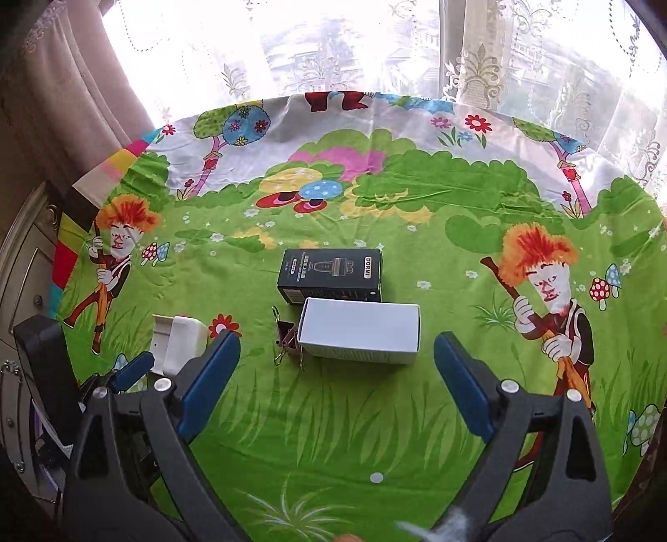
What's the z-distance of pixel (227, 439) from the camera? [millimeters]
166 millimeters
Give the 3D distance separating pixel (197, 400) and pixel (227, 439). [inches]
6 inches
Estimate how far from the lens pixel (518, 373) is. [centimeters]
16 centimeters
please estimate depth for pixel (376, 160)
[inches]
13 inches
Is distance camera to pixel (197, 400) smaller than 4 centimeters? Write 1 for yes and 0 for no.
0
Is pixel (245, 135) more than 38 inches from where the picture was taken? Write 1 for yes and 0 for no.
0
